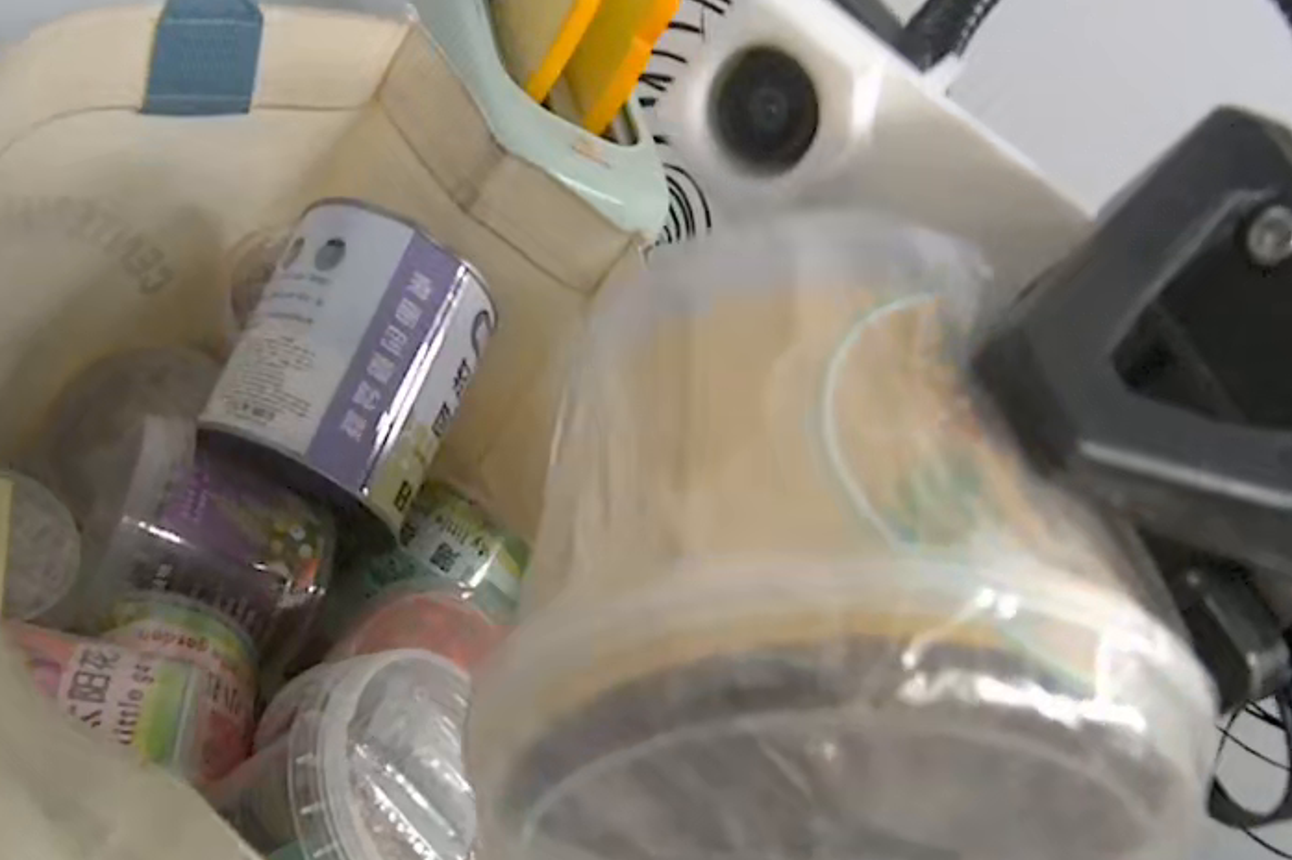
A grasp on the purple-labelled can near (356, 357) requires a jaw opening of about 7.1 centimeters.
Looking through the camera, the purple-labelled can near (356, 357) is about 38.2 centimeters away.
